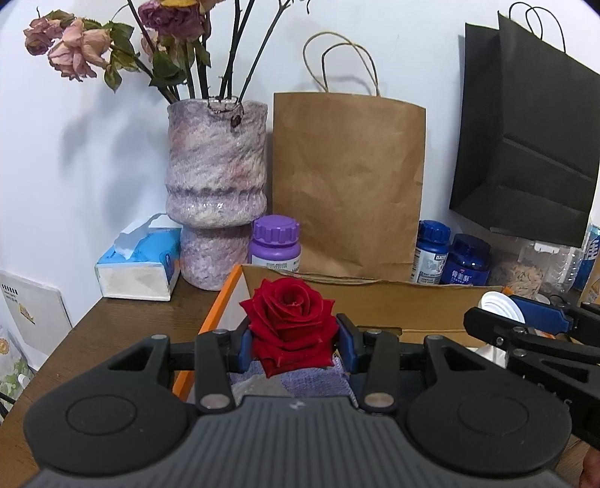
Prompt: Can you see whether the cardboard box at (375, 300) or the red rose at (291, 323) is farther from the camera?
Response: the cardboard box

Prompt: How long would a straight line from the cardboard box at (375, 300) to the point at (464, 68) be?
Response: 393 mm

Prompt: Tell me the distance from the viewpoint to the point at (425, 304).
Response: Looks like 290 mm.

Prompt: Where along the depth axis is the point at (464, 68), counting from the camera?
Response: Somewhere near 318 mm.

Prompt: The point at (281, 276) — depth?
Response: Maybe 288 mm.

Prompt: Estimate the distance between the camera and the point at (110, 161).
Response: Maybe 402 mm.

